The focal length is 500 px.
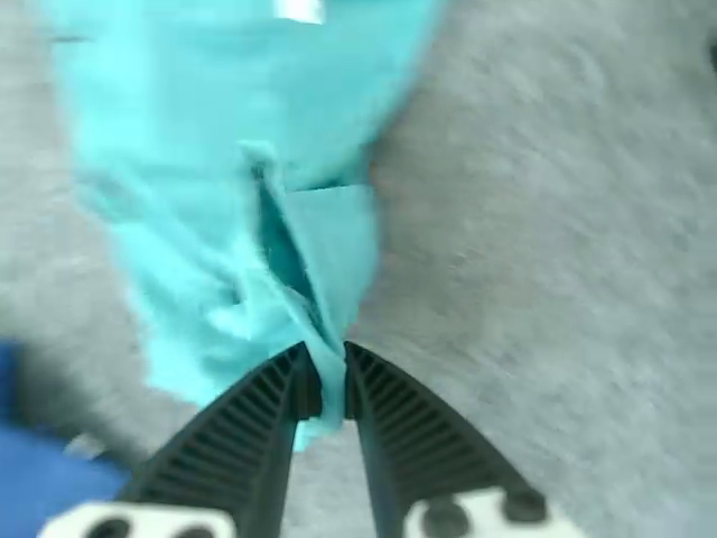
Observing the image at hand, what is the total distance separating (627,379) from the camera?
0.732ft

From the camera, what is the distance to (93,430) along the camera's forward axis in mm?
258

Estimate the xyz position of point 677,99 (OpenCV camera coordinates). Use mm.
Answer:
(135, -72, 213)

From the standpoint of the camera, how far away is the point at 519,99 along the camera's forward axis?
8.71 inches

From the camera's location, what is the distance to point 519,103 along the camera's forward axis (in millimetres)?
221

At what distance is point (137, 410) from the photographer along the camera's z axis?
10.02 inches

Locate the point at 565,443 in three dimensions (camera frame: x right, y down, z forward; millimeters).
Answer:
(94, 78, 228)

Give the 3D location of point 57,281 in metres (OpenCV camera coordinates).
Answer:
(-0.151, 0.006, 0.256)

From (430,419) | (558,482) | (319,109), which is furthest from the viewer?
(558,482)

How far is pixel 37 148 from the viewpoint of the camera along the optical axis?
0.253m

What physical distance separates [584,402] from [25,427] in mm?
277

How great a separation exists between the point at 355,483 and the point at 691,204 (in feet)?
0.638

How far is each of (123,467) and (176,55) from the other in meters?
0.201

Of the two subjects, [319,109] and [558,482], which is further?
[558,482]

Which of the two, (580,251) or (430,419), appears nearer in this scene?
(430,419)

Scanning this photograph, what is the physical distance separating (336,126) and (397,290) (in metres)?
0.078

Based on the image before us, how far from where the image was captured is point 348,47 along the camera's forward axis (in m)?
0.207

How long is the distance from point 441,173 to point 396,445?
0.515 feet

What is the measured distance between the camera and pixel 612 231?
0.722ft

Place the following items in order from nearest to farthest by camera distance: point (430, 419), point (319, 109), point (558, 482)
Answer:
1. point (430, 419)
2. point (319, 109)
3. point (558, 482)

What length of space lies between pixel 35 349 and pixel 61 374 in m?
0.019

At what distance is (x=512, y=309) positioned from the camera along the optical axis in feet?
0.748

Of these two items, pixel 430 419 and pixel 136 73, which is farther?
pixel 136 73
